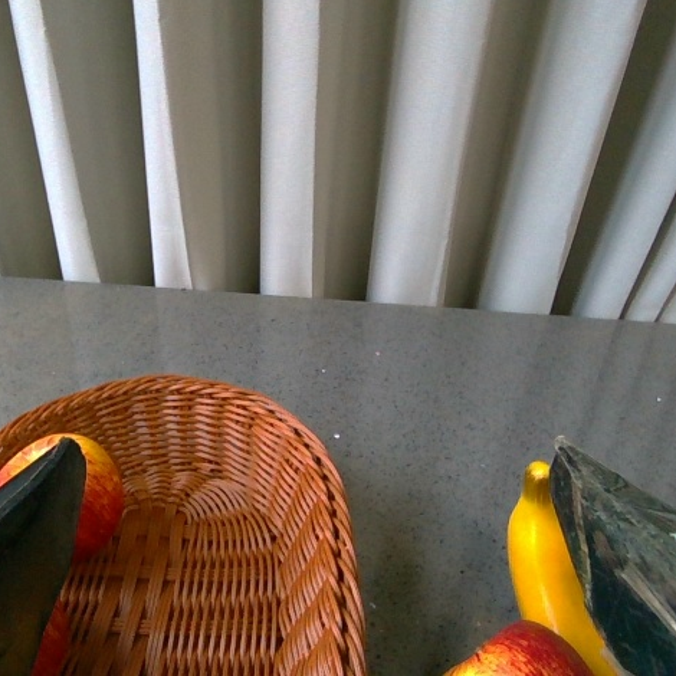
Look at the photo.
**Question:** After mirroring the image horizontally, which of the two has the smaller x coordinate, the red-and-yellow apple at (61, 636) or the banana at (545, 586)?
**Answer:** the banana

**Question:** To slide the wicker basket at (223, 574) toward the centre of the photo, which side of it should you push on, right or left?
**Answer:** left

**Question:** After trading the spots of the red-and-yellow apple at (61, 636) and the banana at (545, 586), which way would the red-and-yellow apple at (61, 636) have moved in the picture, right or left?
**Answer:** right

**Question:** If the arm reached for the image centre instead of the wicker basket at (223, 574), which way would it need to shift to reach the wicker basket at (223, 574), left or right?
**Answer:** left

